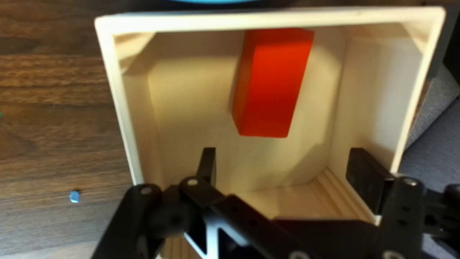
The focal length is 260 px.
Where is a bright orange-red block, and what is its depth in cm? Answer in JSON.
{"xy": [273, 86], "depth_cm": 14.3}
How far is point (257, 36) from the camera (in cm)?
13.2
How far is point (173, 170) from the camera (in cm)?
18.5
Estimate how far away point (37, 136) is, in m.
0.160
